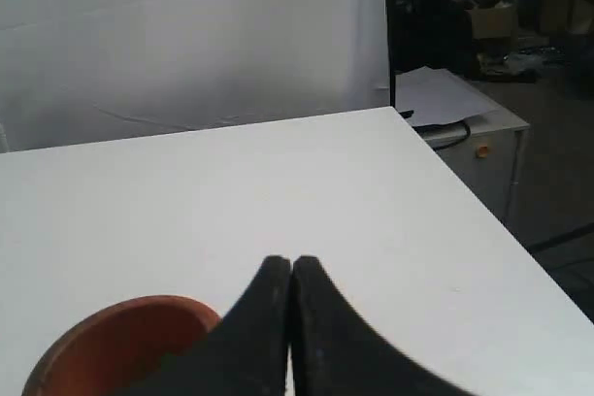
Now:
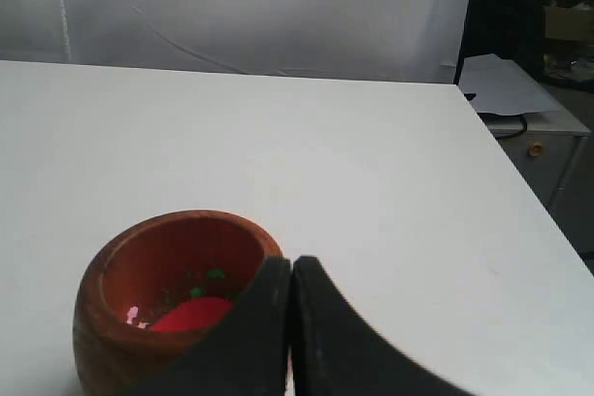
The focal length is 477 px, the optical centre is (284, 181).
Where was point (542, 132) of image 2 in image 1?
[485, 133]
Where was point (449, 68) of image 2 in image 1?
[383, 90]
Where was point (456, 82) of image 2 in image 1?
[392, 102]
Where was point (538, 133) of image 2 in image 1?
[481, 135]
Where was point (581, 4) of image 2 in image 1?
[501, 2]
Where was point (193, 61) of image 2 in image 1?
[134, 126]
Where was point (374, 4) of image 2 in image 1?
[300, 43]
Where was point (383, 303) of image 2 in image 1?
hidden
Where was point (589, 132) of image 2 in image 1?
[528, 125]
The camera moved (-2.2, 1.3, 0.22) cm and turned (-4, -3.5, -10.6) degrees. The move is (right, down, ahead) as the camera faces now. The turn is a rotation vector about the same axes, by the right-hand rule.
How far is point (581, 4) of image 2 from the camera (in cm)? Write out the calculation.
In image 1: (501, 2)
Lens distortion: small
Corrected for the turn = (501, 2) rotated by (4, 3.5, 10.6) degrees = (578, 5)
Shift in x = 578 − 581 = -3 px, too small to triangulate
Estimated depth ≈ 325.6 cm
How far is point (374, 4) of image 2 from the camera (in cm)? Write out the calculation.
In image 1: (300, 43)
Lens distortion: small
Corrected for the turn = (300, 43) rotated by (4, 3.5, 10.6) degrees = (359, 14)
Shift in x = 359 − 374 = -15 px
Pixels from centre = 359 − 284 = 75 px
Depth = (focal length × move right − pixels from centre × move ahead) ÷ shift = (477 × (-2.2) − 75 × 0.22) ÷ (-15) = (-1049.4 − 16.5) ÷ (-15) = -1065.9 ÷ (-15) = 71.1 cm
